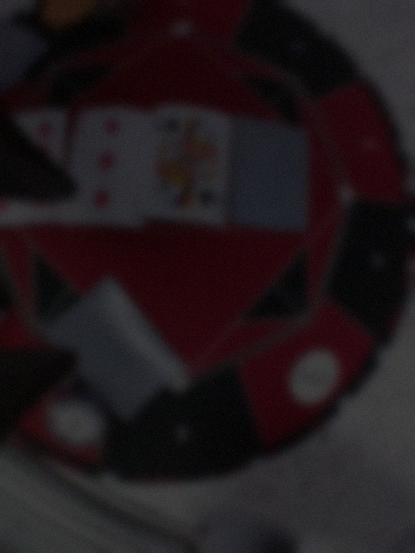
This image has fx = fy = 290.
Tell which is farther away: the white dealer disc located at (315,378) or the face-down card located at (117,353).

white dealer disc

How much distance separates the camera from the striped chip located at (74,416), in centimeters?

15.7

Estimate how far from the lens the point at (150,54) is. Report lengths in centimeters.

18.7

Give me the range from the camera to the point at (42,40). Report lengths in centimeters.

16.0

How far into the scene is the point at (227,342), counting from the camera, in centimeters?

20.9

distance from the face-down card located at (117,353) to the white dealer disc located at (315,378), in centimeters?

15.8

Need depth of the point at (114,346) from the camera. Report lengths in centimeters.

19.0

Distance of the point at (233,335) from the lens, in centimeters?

21.0

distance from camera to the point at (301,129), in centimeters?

21.6

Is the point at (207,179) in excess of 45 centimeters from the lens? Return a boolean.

False

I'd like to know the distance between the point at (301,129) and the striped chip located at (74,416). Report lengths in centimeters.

27.1

